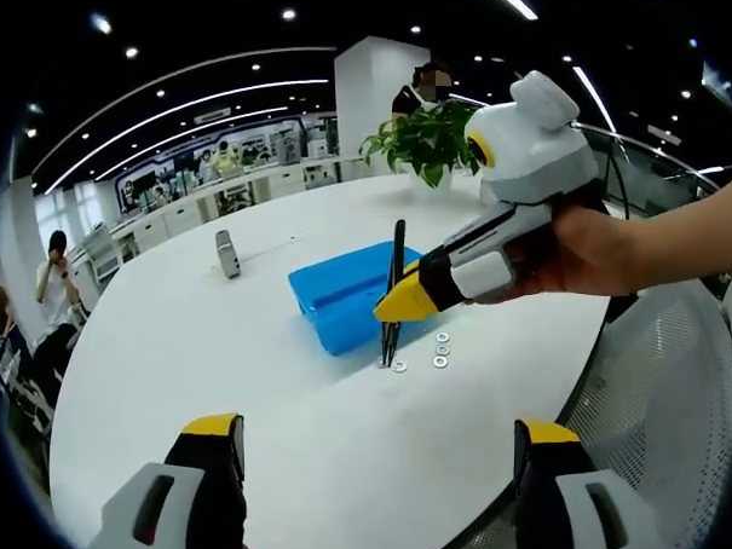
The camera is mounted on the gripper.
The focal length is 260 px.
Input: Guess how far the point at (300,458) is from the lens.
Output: 16.4cm
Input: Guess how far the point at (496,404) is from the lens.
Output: 18.8cm
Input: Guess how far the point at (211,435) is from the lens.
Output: 6.9cm
